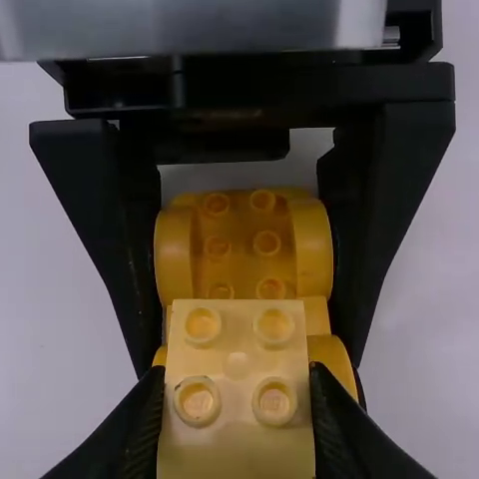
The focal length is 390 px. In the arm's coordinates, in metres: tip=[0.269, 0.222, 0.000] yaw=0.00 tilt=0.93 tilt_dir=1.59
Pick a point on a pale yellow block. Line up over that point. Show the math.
Pale yellow block: pixel (237, 439)
Where the gripper would land: (235, 387)
Offset right in the picture ≈ 0.000 m
Offset up in the picture ≈ -0.012 m
Picture right, in the arm's axes = (cos(yaw), sin(yaw)) = (cos(0.00), sin(0.00)) = (1.000, 0.000)
Picture up, in the arm's axes = (-sin(yaw), cos(yaw)) = (0.000, 1.000)
Move = offset right × picture right + offset up × picture up = 0.000 × (1.000, 0.000) + (-0.012) × (0.000, 1.000) = (0.000, -0.012) m
Target = tip + move = (0.269, 0.222) + (0.000, -0.012) = (0.269, 0.210) m
Length of the move = √(0.000² + (-0.012)²) = 0.012 m
Lined up already (within 0.02 m)? 0.012 < 0.02, so yes
